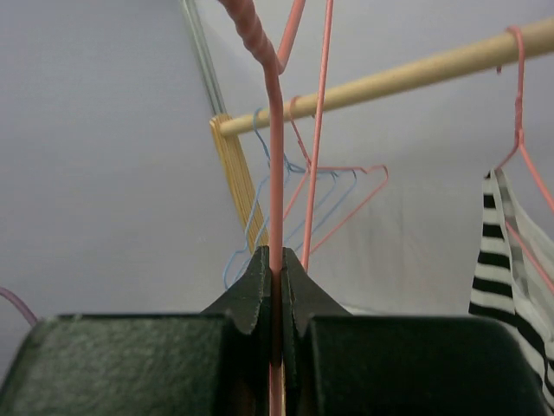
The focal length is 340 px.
- Could you estimate how far the spot at 486,123 is from the camera in cm?
- 57.1 cm
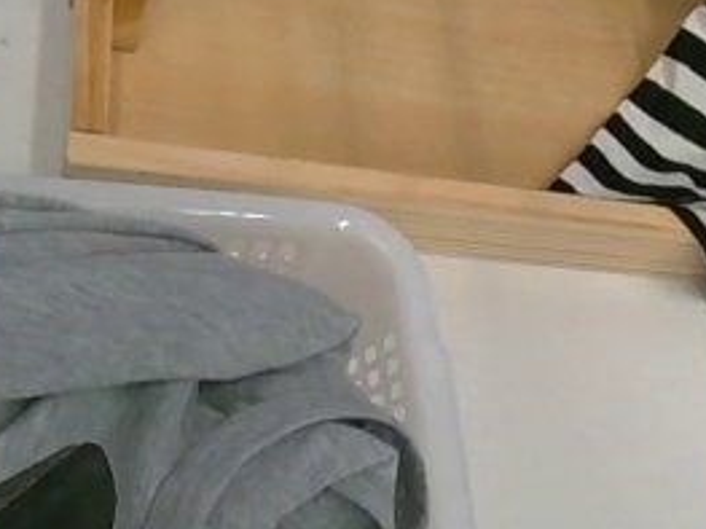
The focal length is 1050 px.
- Could you estimate how far the spot at 122,320 is from the camera in cm?
- 30.6 cm
